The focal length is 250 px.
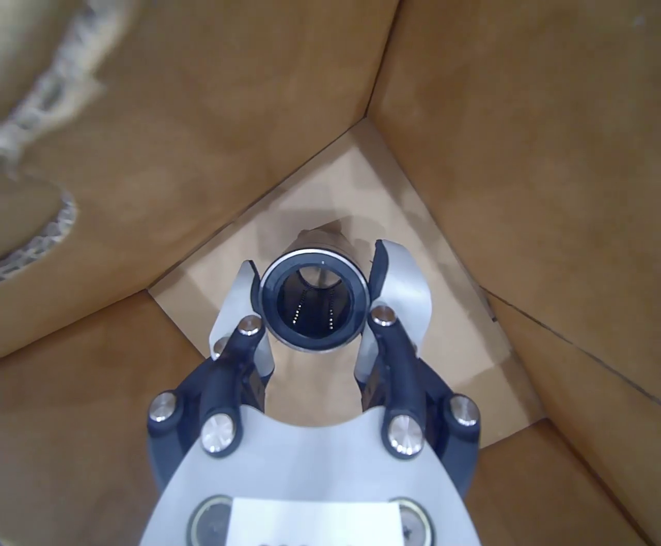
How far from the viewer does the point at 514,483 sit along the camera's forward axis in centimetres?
17.5

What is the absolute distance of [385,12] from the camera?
0.064 meters

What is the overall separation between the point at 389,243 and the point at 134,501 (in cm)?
18.8

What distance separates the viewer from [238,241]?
0.184m

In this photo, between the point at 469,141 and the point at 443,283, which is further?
the point at 443,283

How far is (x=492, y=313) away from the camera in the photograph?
0.181 meters

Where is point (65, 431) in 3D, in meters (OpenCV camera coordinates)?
(-0.130, 0.087, 0.109)

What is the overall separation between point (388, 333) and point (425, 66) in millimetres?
86

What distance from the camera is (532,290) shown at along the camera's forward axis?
0.105 m

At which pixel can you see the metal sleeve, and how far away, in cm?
(313, 302), 13.8 cm

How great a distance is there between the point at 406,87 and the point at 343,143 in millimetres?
71

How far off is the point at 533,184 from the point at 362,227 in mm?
112

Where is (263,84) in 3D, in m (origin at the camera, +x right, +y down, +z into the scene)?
(-0.016, -0.045, 0.062)

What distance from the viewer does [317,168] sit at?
166mm

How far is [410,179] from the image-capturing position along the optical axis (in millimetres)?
159

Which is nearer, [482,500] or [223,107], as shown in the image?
[223,107]

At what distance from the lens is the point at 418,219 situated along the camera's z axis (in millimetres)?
169

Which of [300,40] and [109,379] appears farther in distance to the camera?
[109,379]
